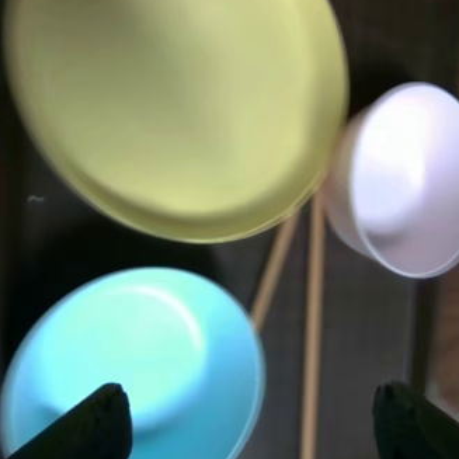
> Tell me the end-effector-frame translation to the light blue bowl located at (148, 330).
56 mm to the left; 83 mm down; 138 mm forward
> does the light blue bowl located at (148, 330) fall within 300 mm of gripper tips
yes
